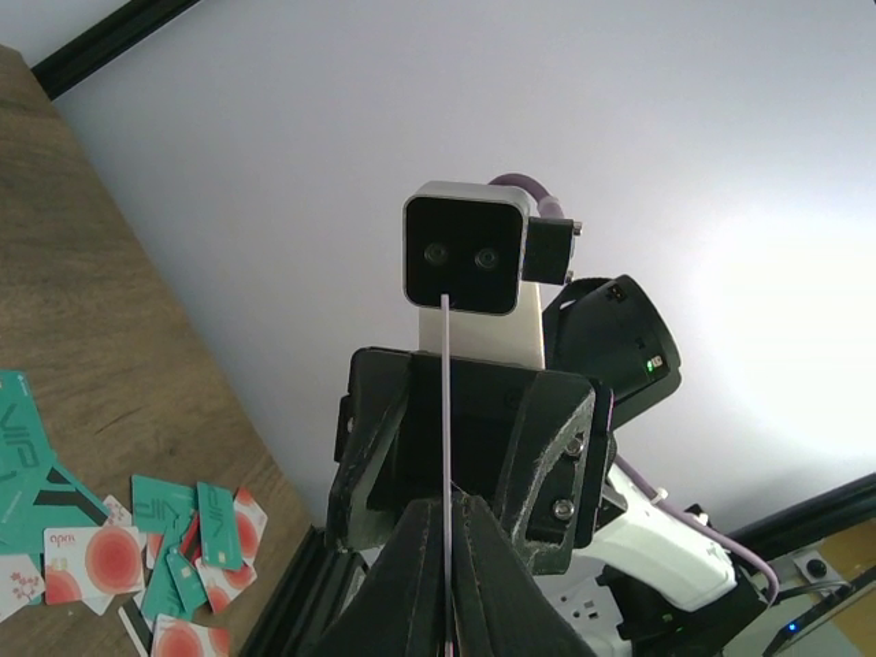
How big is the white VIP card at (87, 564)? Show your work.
Real size ≈ 7.8 cm
Edge pixels: (45, 567), (141, 562)
Apparent size = √((141 - 45)² + (567 - 562)²) = 96 px
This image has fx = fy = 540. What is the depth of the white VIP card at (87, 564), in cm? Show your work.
Depth = focal length · real size / apparent size = 540 · 7.8 / 96 = 43.9 cm
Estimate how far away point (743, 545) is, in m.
0.774
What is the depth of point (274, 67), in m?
0.700
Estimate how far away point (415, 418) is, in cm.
19.3
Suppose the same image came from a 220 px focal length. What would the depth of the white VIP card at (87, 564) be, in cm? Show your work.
Depth = focal length · real size / apparent size = 220 · 7.8 / 96 = 17.9 cm
